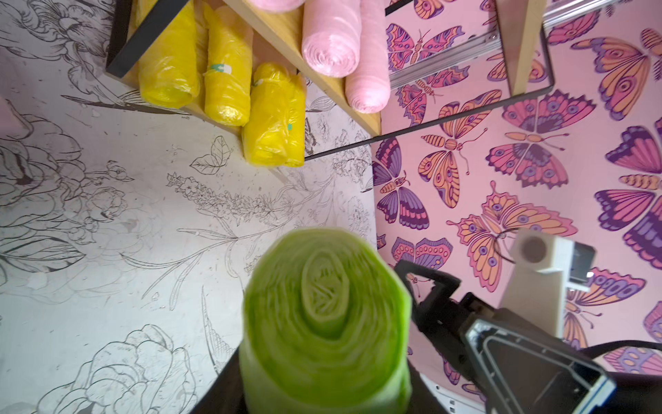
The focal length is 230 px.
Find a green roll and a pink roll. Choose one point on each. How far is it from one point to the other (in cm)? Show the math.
Green roll: at (325, 341), depth ~ 6.2 cm
Pink roll: at (332, 18), depth ~ 19.0 cm
Difference across the image ~ 17.6 cm
Depth difference = 19.0 - 6.2 = 12.8 cm
Total distance = sqrt(difference across the image**2 + depth difference**2) = sqrt(17.6**2 + 12.8**2) = 21.8 cm
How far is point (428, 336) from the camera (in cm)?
24.5
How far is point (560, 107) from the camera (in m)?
0.579
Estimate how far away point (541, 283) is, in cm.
19.8
